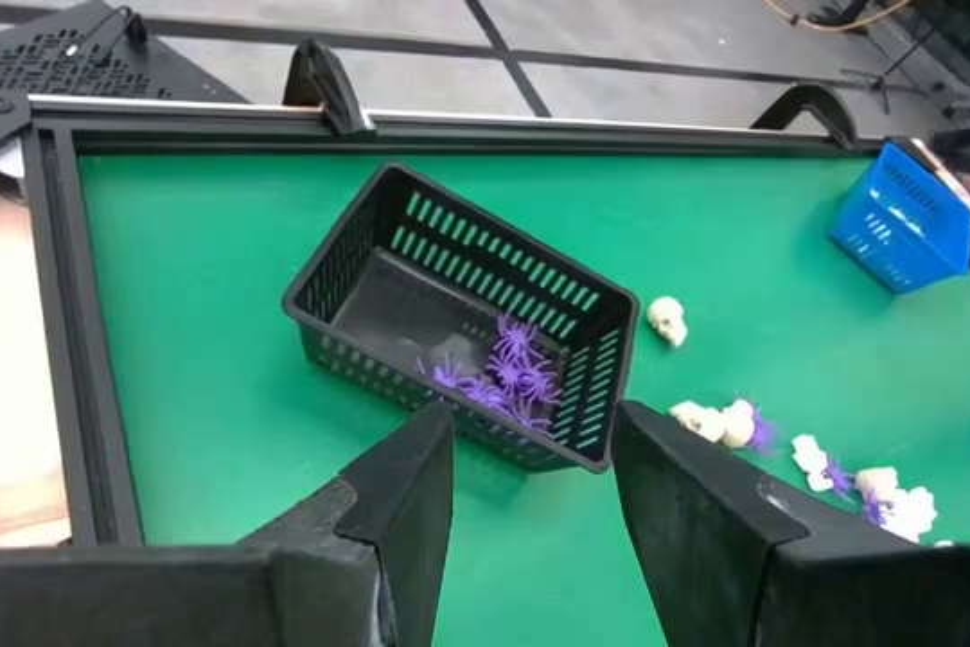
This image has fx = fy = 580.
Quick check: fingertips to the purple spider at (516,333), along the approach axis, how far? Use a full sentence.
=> The fingertips would draw even with the purple spider at (516,333) after a forward move of 220 mm.
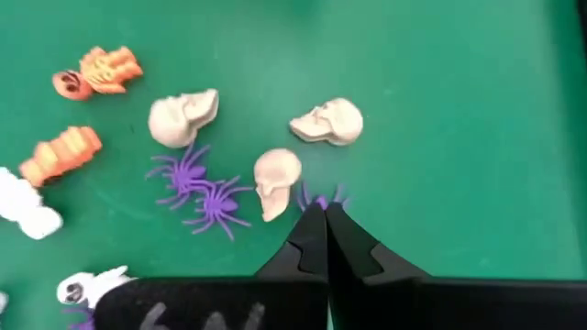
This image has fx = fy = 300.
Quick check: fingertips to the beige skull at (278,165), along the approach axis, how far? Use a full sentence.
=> The fingertips would draw even with the beige skull at (278,165) after a forward move of 44 mm.
